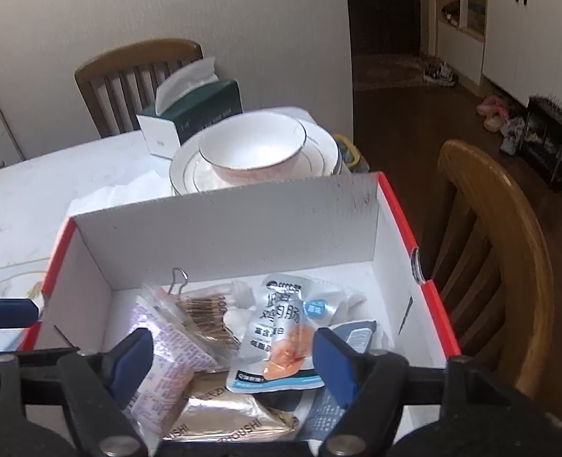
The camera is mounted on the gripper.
What's the distance to point 456,93 from the camera position in cm? Just the number. Answer: 232.1
Now determine: point 317,407 or point 542,325, which is farther from the camera? Answer: point 542,325
Report the depth value at point 3,57. I need it in cm. Just the number. Answer: 97.1
How far does the camera sit from point 137,64 in cm? Just the number. Answer: 108.9
Please report the distance between the lens and point 558,267. I need it in cm. Just the number. Answer: 125.0
